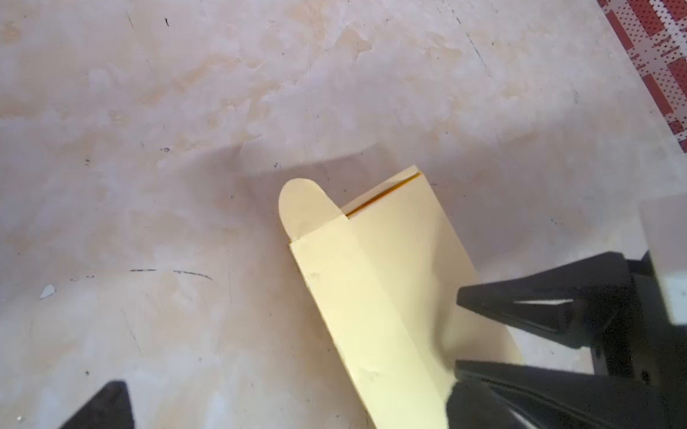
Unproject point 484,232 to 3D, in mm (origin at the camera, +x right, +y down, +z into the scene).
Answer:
(122, 14, 376)

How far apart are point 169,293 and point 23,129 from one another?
0.402 ft

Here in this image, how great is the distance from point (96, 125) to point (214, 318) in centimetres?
13.3

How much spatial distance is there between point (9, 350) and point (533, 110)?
0.506 meters

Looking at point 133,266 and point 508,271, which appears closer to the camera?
point 133,266

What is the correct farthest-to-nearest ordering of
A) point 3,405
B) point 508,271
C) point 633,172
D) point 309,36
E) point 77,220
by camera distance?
point 633,172 > point 508,271 > point 309,36 > point 77,220 > point 3,405

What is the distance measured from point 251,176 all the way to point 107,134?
0.095m

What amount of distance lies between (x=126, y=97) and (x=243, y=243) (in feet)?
0.389

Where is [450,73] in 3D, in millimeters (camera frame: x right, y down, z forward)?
(107, -136, 415)

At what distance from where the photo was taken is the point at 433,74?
40.1 centimetres

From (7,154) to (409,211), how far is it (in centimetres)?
23.5

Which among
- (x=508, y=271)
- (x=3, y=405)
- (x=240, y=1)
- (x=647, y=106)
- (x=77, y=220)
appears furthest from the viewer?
(x=647, y=106)

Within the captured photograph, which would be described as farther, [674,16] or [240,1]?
[674,16]

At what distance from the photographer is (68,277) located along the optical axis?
0.657ft

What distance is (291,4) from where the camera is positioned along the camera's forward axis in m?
0.331

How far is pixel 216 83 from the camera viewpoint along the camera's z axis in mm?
274

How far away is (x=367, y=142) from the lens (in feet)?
1.094

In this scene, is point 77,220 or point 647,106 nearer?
point 77,220

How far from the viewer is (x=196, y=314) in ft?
0.757

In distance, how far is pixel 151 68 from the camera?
251 millimetres

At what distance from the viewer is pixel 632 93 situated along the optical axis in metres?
0.613

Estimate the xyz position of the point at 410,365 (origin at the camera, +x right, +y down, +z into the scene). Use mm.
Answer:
(32, 70, 212)

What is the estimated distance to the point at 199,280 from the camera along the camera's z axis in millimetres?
236
